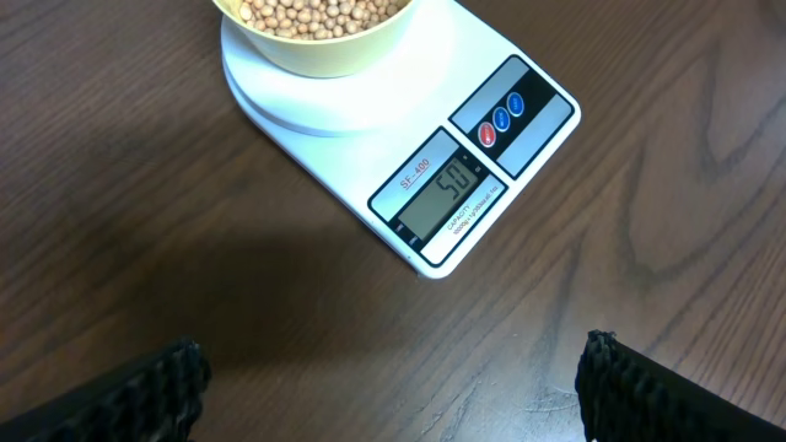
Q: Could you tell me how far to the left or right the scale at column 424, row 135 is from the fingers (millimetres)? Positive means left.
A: -17
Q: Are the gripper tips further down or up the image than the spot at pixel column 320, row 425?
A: up
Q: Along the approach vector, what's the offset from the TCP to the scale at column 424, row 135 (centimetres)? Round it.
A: 17
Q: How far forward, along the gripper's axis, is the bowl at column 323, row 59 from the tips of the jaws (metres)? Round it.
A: 0.16
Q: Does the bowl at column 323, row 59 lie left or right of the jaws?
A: left
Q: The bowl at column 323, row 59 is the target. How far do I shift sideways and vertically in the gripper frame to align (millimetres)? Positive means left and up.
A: (38, 57)
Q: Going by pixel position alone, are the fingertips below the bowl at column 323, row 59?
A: yes
